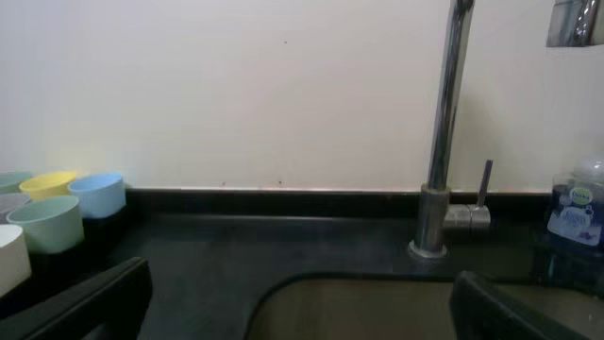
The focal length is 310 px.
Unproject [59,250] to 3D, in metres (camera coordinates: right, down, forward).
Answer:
(-0.310, 0.100, 0.395)

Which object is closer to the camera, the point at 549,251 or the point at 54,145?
the point at 549,251

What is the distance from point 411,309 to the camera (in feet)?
1.188

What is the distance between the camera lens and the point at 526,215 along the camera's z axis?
1.596 ft

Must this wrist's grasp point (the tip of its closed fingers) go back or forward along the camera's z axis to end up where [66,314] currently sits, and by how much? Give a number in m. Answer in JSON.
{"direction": "back", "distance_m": 0.032}

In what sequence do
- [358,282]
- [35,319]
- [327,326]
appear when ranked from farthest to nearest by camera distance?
1. [358,282]
2. [327,326]
3. [35,319]

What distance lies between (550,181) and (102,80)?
0.723m

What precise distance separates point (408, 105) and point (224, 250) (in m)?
0.342

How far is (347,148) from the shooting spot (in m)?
0.487

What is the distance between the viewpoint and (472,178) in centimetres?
48.9

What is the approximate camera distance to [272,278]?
390 mm

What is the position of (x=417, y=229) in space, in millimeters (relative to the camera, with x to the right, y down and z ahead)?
(160, 78, 424)

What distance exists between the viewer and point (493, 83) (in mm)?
436

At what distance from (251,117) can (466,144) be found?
334 mm

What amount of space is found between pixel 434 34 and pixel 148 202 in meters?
0.522

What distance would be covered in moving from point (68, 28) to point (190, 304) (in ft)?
1.456

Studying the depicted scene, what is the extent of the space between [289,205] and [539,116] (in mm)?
398

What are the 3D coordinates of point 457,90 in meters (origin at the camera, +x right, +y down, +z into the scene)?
(0.179, -0.095, 0.353)

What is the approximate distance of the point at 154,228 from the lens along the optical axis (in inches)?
19.99

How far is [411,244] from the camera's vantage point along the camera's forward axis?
43.6cm

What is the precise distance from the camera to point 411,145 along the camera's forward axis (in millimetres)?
476

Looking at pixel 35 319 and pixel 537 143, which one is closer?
pixel 35 319

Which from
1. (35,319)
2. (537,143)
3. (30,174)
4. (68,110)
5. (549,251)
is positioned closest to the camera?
(35,319)

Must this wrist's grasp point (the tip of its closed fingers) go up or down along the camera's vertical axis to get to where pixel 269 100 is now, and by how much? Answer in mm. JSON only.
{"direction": "up", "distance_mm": 145}

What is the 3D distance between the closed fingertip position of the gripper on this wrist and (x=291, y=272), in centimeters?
31.4

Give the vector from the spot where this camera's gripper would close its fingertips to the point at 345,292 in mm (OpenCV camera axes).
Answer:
(55, 111, 279)

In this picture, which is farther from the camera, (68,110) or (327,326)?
(68,110)
